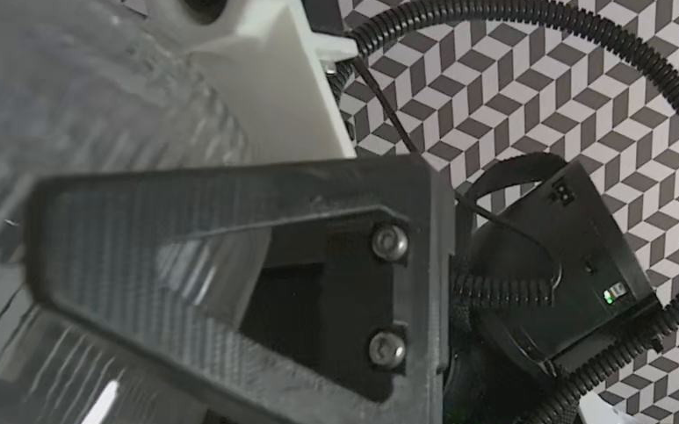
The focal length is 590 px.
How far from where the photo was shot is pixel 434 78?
648 mm

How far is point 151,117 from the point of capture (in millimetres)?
101

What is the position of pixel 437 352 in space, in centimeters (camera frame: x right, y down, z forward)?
(2.1, 2.9, 12.2)

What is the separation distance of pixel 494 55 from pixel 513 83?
3.3cm

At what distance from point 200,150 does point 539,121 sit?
58.1 centimetres

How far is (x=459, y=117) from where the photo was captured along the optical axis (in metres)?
0.649

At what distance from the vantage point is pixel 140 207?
84 millimetres

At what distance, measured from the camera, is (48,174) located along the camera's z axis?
89 mm

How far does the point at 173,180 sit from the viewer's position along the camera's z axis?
0.289 ft

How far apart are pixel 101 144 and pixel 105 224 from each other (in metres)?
0.019

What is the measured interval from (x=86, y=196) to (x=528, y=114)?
0.606 metres

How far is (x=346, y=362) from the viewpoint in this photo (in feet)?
0.392

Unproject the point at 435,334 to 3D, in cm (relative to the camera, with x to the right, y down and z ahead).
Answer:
(2.1, 2.5, 12.2)

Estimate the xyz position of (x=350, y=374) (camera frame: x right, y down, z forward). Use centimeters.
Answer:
(0.3, 3.1, 11.8)

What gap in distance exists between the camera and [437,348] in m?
0.122

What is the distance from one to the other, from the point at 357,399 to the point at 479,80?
1.881 ft

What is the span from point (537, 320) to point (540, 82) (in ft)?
1.538

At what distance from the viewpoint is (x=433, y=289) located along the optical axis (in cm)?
12.2
